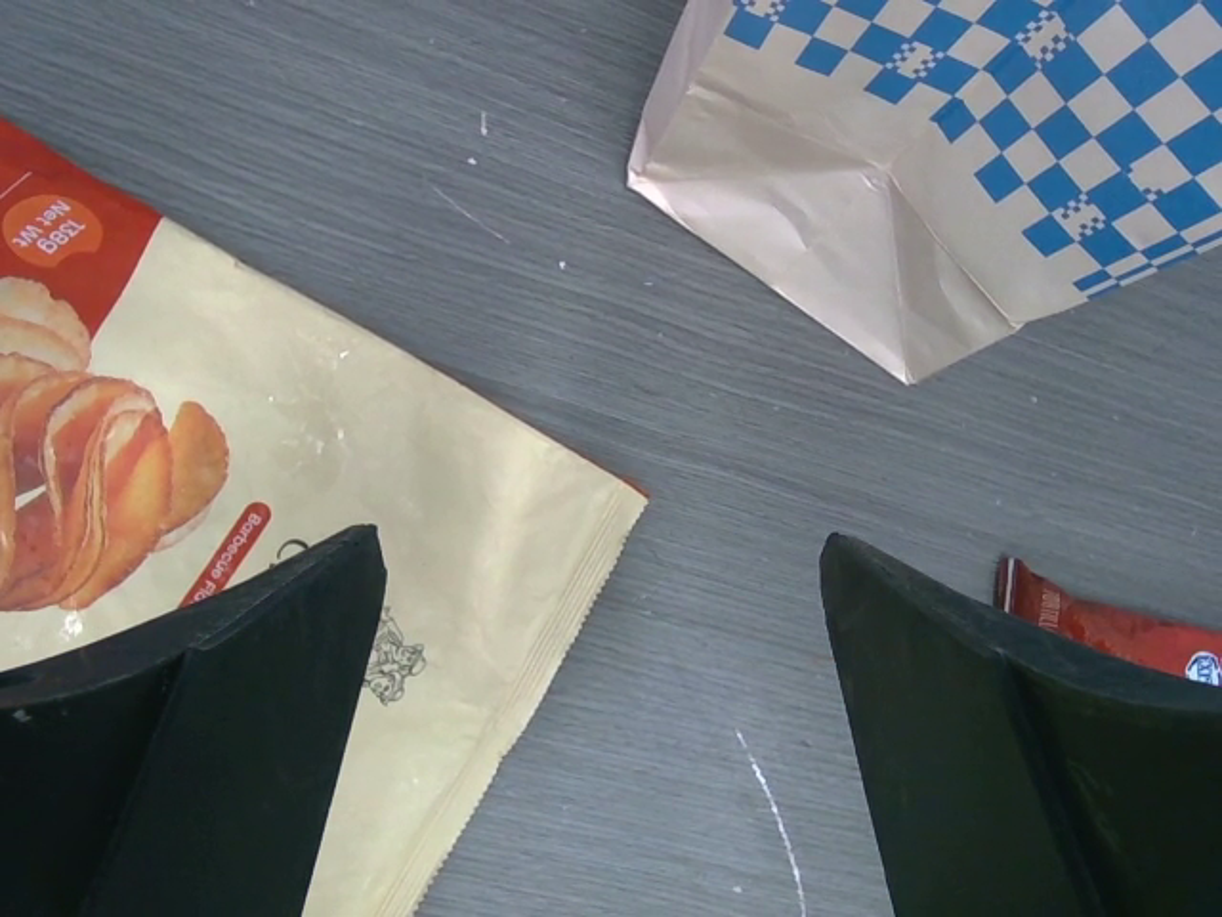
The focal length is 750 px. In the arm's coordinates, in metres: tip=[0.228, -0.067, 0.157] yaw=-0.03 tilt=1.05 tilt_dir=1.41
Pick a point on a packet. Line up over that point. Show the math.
Packet: at (201, 421)
Spot straight below the gripper: (522, 561)
Gap right in the image ≈ -0.111 m
Gap up in the image ≈ 0.045 m
Image right, in the arm's axes = (cos(yaw), sin(yaw)) = (cos(-0.03), sin(-0.03)) = (1.000, -0.030)
Image up, in the arm's axes = (-sin(yaw), cos(yaw)) = (0.030, 1.000)
Move = gap right × image right + gap up × image up = -0.111 × (1.000, -0.030) + 0.045 × (0.030, 1.000) = (-0.110, 0.048) m
New position = tip + move = (0.228, -0.067) + (-0.110, 0.048) = (0.118, -0.019) m
Length of the move = √((-0.110)² + 0.048²) = 0.120 m
Lined up before the move (within 0.02 m)? 0.120 ≥ 0.02, so no
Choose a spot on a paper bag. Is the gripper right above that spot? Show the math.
Paper bag: at (944, 172)
Spot straight below the gripper: (522, 561)
Gap right in the image ≈ 0.120 m
Gap up in the image ≈ 0.124 m
Image right, in the arm's axes = (cos(yaw), sin(yaw)) = (cos(-0.03), sin(-0.03)) = (1.000, -0.030)
Image up, in the arm's axes = (-sin(yaw), cos(yaw)) = (0.030, 1.000)
Move = gap right × image right + gap up × image up = 0.120 × (1.000, -0.030) + 0.124 × (0.030, 1.000) = (0.124, 0.120) m
New position = tip + move = (0.228, -0.067) + (0.124, 0.120) = (0.352, 0.053) m
Length of the move = √(0.124² + 0.120²) = 0.173 m
Lined up (within 0.02 m)? 0.173 ≥ 0.02, so no
